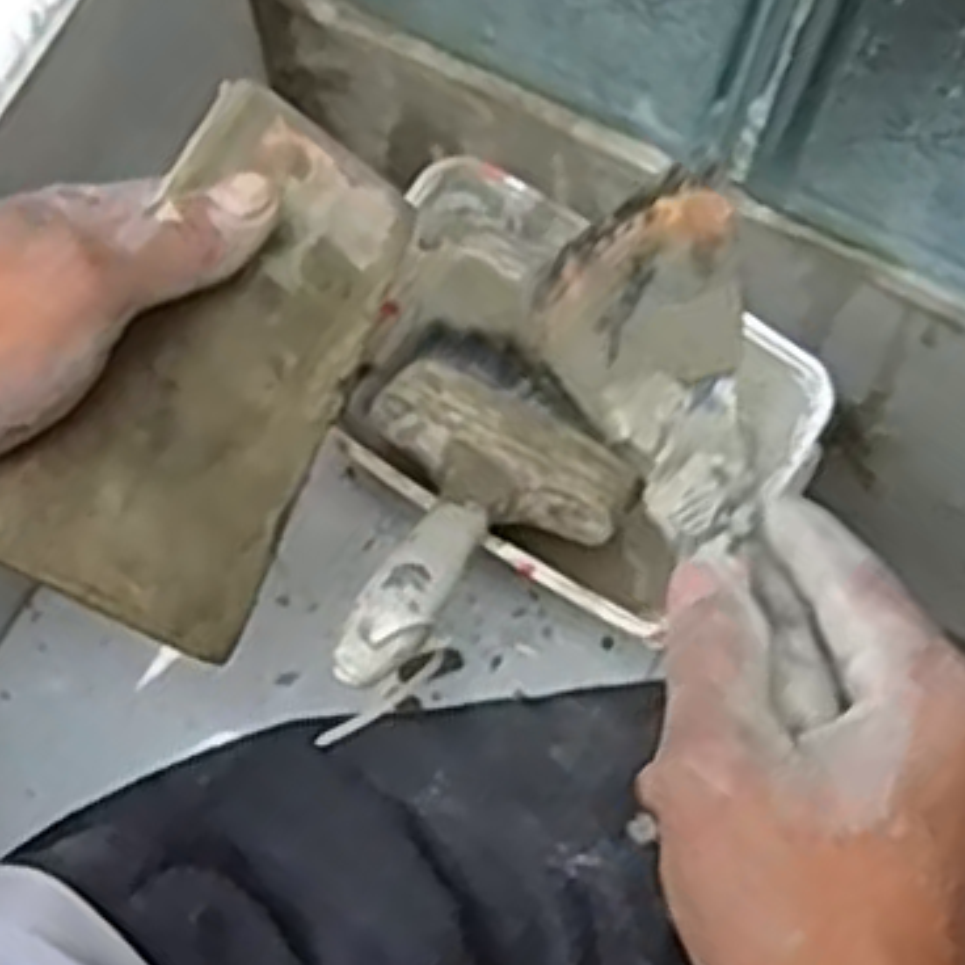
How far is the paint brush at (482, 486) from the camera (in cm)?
52.0
